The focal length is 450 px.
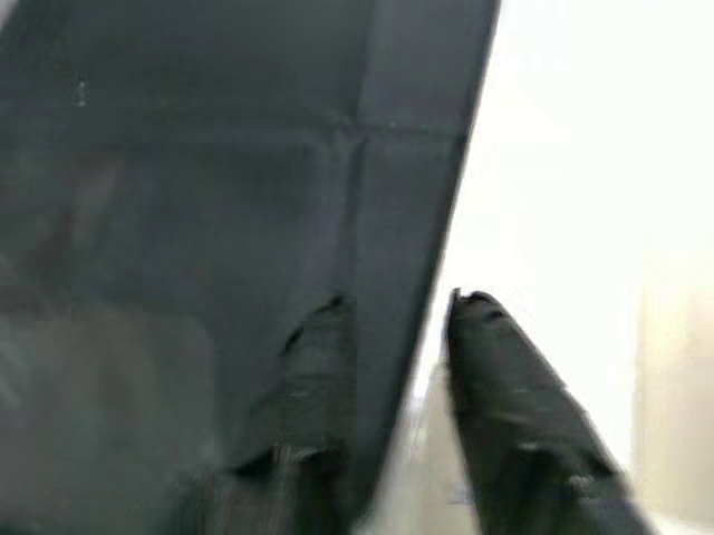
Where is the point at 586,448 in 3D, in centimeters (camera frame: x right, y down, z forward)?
(3.0, 2.4, 5.9)

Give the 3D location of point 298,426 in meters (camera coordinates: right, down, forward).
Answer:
(-0.008, 0.021, 0.059)

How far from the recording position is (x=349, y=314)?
0.298ft

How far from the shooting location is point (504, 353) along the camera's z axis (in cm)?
7.3

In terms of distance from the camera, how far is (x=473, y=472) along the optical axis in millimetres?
74

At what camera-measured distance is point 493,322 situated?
0.262 ft

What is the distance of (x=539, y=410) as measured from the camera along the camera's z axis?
64 mm

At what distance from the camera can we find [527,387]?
6.7 centimetres

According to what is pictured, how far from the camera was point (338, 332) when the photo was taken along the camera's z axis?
80 millimetres

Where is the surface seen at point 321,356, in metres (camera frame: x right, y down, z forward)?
(-0.006, 0.015, 0.071)

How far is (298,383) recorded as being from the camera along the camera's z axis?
0.065m

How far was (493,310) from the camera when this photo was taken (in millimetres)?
83
